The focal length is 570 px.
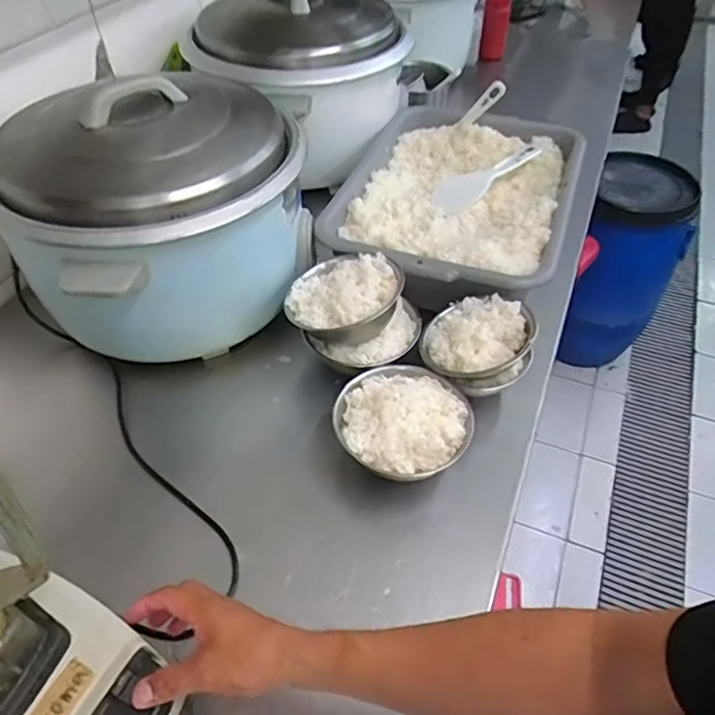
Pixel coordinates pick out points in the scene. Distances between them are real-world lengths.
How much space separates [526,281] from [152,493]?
1.867ft

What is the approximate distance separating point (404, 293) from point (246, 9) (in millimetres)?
705

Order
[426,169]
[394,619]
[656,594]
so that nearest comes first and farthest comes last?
[394,619]
[426,169]
[656,594]

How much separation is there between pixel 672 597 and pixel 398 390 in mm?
1262

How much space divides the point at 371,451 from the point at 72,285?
0.400 meters

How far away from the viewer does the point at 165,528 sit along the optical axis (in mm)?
680

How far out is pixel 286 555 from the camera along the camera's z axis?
664 millimetres

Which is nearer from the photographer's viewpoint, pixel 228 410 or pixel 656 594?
pixel 228 410

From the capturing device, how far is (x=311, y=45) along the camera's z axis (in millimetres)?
1107

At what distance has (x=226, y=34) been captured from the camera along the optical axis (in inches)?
46.36

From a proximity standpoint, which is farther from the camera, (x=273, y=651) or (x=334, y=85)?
(x=334, y=85)

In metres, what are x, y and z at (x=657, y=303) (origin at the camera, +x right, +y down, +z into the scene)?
(0.889, -0.161, 1.675)

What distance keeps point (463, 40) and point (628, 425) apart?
4.179ft

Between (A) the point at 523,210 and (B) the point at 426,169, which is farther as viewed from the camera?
(B) the point at 426,169

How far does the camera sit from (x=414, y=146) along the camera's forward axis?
1164 mm

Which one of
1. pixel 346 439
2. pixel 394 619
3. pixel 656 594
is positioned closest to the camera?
pixel 394 619

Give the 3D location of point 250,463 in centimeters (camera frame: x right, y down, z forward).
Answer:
(-14.3, 14.1, 75.6)

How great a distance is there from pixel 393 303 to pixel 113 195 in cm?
38.0

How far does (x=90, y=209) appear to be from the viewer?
2.244 ft

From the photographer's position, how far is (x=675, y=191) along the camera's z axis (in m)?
1.424

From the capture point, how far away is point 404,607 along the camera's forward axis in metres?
0.627

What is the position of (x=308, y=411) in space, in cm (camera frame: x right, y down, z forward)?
(-7.2, 7.8, 82.4)

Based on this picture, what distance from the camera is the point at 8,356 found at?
0.939 m
